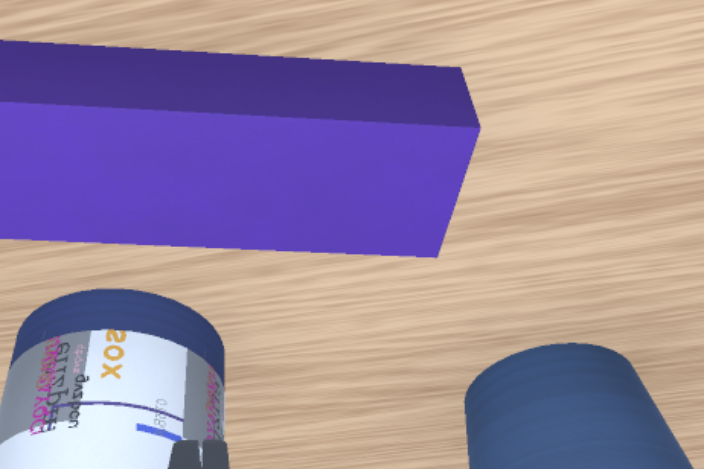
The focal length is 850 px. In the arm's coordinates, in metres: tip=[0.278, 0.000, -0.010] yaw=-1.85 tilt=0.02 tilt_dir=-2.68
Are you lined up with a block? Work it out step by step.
Block: at (221, 149)
Spot straight below the gripper: (212, 152)
Error right in the picture ≈ 0.002 m
Error up in the picture ≈ 0.001 m
Picture right, in the arm's axes = (cos(yaw), sin(yaw)) = (cos(-1.85), sin(-1.85)) = (-0.276, -0.961)
Picture up, in the arm's axes = (-sin(yaw), cos(yaw)) = (0.961, -0.276)
Move = error right × picture right + error up × picture up = 0.002 × (-0.276, -0.961) + 0.001 × (0.961, -0.276) = (0.000, -0.002) m
Target = tip + move = (0.278, 0.000) + (0.000, -0.002) = (0.278, -0.002) m
Length of the move = √(0.000² + (-0.002)²) = 0.002 m
Lined up (within 0.02 m)? 0.002 < 0.02, so yes
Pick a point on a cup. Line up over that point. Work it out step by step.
Cup: at (578, 453)
Spot straight below the gripper: (212, 152)
Error right in the picture ≈ 0.097 m
Error up in the picture ≈ -0.100 m
Picture right, in the arm's axes = (cos(yaw), sin(yaw)) = (cos(-1.85), sin(-1.85)) = (-0.276, -0.961)
Picture up, in the arm's axes = (-sin(yaw), cos(yaw)) = (0.961, -0.276)
Move = error right × picture right + error up × picture up = 0.097 × (-0.276, -0.961) + (-0.100) × (0.961, -0.276) = (-0.123, -0.066) m
Target = tip + move = (0.278, 0.000) + (-0.123, -0.066) = (0.155, -0.066) m
Length of the move = √((-0.123)² + (-0.066)²) = 0.140 m
Lined up to begin with (within 0.02 m)? 0.140 ≥ 0.02, so no
